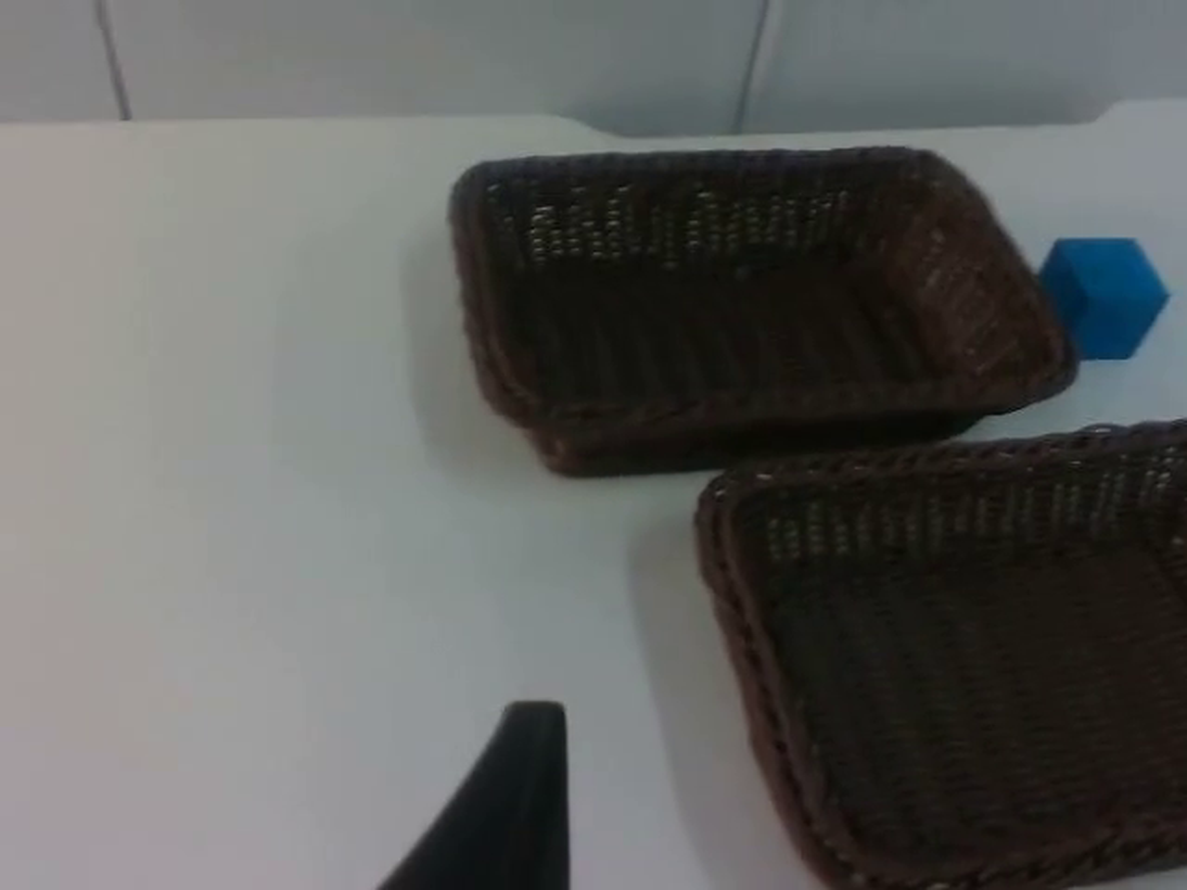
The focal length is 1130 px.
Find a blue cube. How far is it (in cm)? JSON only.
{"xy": [1108, 292], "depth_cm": 62.1}
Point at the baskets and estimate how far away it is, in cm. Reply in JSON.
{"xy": [724, 316], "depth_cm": 62.4}
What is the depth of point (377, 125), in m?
0.732
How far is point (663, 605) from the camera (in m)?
0.517
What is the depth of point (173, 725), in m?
0.456
